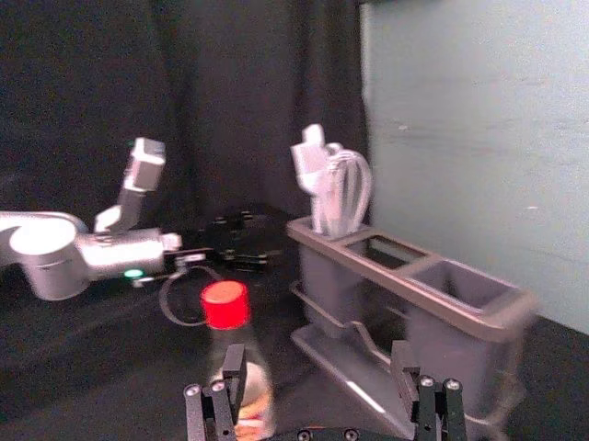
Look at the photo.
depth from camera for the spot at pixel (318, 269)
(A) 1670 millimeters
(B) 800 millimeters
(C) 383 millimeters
C
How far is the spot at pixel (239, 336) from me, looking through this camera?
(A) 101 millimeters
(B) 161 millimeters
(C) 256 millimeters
C
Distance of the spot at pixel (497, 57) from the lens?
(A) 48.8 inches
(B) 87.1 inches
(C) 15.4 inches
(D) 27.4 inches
D
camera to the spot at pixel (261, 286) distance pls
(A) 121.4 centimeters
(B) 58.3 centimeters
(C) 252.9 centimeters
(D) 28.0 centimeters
B
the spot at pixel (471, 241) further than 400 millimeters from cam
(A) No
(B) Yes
B
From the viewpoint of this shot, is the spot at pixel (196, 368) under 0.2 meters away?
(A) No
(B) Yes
A
